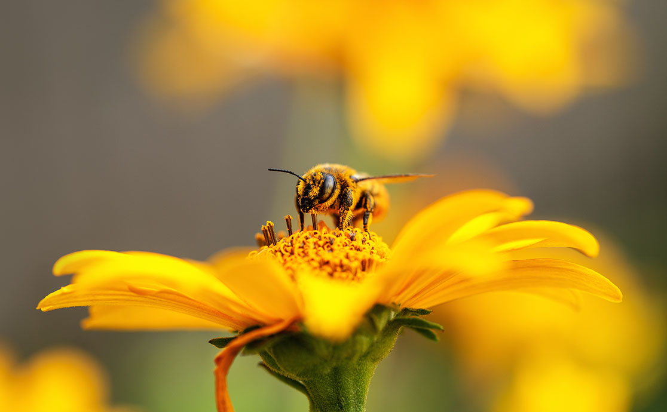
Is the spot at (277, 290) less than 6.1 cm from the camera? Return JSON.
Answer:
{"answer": false}
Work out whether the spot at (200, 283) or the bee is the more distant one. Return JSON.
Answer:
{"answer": "bee"}
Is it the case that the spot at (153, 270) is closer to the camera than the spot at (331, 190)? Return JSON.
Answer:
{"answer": true}
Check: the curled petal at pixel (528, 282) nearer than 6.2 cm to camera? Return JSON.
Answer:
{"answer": false}
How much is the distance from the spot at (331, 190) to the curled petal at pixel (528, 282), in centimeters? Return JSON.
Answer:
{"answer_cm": 3.3}
